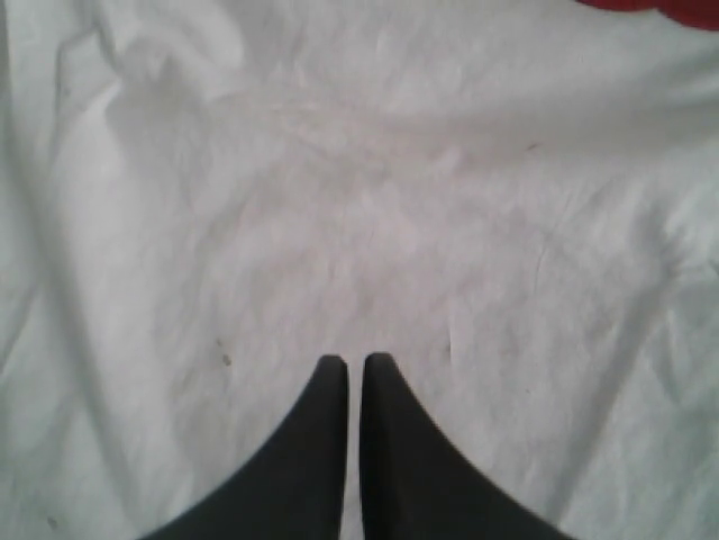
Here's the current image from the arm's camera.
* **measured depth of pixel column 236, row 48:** 0.244 m
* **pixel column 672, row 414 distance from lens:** 0.186 m
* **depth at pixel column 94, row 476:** 0.240 m
